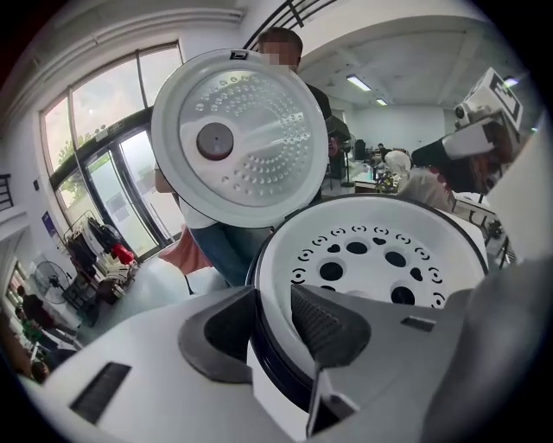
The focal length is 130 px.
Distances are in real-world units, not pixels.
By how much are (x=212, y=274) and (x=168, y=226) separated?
1.729m

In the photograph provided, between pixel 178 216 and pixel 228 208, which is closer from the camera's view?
pixel 228 208

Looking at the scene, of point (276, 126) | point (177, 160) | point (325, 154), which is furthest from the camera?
point (325, 154)

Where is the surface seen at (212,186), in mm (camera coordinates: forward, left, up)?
(146, 71, 42)

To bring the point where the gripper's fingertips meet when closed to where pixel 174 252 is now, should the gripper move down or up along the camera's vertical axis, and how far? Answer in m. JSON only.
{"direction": "down", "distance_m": 0.217}

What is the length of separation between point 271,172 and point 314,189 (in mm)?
81

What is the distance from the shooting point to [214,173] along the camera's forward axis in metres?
0.145

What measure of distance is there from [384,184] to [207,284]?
1776 millimetres

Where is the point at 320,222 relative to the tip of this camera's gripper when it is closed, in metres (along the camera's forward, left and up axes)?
(0.083, -0.066, 0.052)

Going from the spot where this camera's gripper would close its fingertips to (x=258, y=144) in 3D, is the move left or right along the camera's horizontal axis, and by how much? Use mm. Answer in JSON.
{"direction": "left", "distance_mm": 27}

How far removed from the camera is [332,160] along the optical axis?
146.38 inches

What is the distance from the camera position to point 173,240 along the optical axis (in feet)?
5.361

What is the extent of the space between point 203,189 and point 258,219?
79mm

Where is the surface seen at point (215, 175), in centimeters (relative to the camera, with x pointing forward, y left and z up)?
(14.6, 6.8, 5.6)

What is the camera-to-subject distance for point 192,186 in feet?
0.413

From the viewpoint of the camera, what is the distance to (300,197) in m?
0.211

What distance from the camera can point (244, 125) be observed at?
15.6cm

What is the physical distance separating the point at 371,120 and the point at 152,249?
329.02 inches

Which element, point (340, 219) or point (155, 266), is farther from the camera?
point (155, 266)

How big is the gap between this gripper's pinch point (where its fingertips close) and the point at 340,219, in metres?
0.146

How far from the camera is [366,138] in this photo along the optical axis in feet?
14.482

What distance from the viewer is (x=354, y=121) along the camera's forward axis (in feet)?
14.190

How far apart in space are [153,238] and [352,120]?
8.027m

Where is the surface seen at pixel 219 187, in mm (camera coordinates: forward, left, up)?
(151, 64, 42)

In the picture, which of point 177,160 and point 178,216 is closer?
point 177,160

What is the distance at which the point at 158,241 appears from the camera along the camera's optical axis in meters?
2.170

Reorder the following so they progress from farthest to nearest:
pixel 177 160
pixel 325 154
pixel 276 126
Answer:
pixel 325 154 > pixel 276 126 > pixel 177 160
